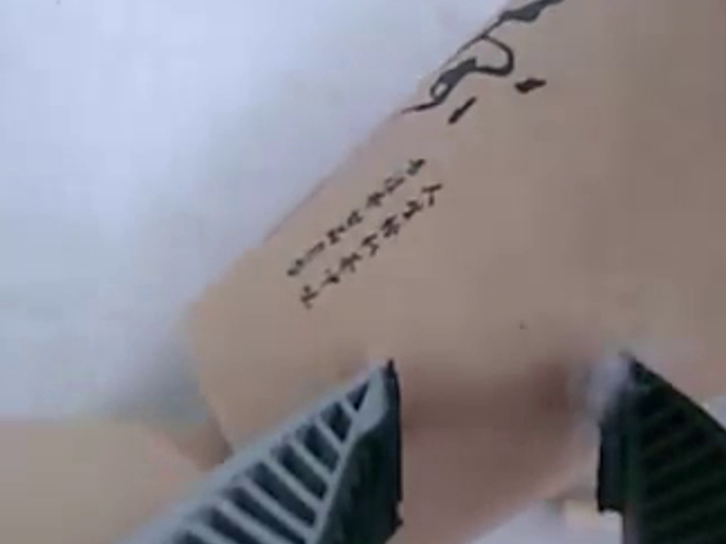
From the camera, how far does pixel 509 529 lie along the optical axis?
0.581 feet

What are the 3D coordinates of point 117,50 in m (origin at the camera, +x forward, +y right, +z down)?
(0.204, -0.049, -0.044)

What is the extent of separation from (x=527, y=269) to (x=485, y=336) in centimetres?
1.0

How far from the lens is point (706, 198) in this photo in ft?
0.376

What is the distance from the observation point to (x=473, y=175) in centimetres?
12.9

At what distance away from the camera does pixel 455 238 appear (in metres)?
0.130

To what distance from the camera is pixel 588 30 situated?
120 millimetres

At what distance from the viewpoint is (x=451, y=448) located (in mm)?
133

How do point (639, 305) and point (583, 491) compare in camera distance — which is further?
point (583, 491)

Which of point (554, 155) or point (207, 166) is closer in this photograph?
point (554, 155)

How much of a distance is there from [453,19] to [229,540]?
0.127m

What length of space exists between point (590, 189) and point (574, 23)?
0.021m

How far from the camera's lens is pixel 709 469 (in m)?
0.103

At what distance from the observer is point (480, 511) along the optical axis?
0.444 ft

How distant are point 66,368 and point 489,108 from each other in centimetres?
10.4

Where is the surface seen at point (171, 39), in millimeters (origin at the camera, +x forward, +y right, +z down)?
(204, -38, -46)

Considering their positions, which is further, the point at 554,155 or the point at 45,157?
the point at 45,157

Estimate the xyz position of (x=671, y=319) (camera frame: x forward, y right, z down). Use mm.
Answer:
(121, 38, 6)

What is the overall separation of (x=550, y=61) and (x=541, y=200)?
0.057 feet

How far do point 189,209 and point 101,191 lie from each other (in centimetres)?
1.7

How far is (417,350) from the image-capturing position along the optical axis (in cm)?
13.2
